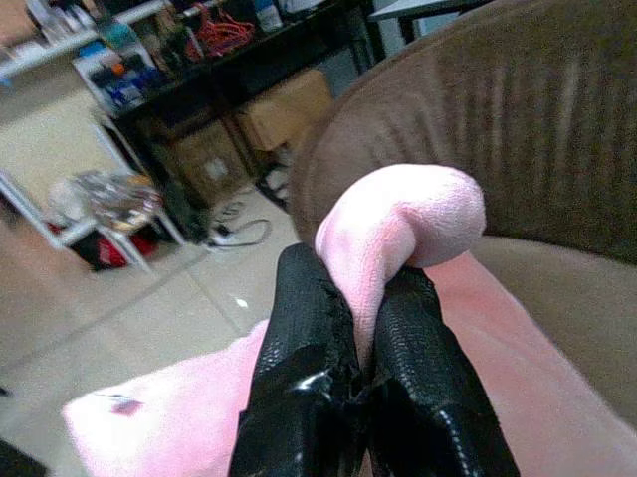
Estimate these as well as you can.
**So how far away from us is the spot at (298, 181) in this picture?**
Estimated at 75.1cm.

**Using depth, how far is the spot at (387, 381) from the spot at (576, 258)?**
69.6cm or so.

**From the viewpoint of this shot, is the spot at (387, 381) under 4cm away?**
No

